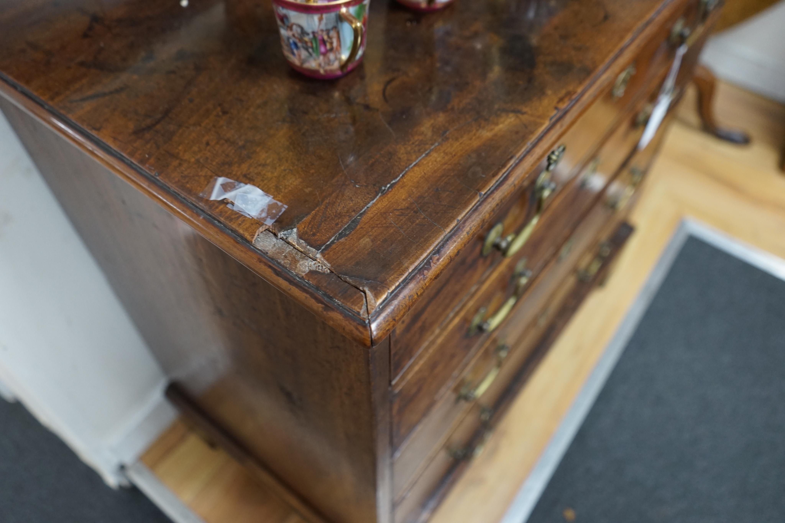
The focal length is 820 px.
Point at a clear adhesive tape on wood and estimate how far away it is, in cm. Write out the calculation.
Position in the image: (245, 199)
Opposite edges: (207, 184), (280, 213)
Span in the image = √((280 - 207)² + (213 - 184)²) = 79 px
Actual span ≈ 5.5 cm
Depth = focal length × actual span / span in the image = 820 × 5.5 / 79 = 57.1 cm
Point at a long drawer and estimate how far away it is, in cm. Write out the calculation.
Position in the image: (518, 323)
Opposite edges: (396, 495), (669, 116)
Span in the image = √((669 - 396)² + (495 - 116)²) = 467 px
Actual span ≈ 51.2 cm
Depth = focal length × actual span / span in the image = 820 × 51.2 / 467 = 89.9 cm
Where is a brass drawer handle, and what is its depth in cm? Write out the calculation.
Position in the image: (529, 227)
Opposite edges: (486, 255), (566, 146)
Span in the image = √((566 - 486)² + (255 - 146)²) = 135 px
Actual span ≈ 11.4 cm
Depth = focal length × actual span / span in the image = 820 × 11.4 / 135 = 69.2 cm
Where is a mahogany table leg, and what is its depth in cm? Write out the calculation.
Position in the image: (708, 107)
Opposite edges: (695, 67), (733, 143)
Span in the image = √((733 - 695)² + (143 - 67)²) = 85 px
Actual span ≈ 16.1 cm
Depth = focal length × actual span / span in the image = 820 × 16.1 / 85 = 155.3 cm
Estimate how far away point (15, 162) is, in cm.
74.8
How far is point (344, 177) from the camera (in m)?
0.589
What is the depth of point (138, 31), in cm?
66.9
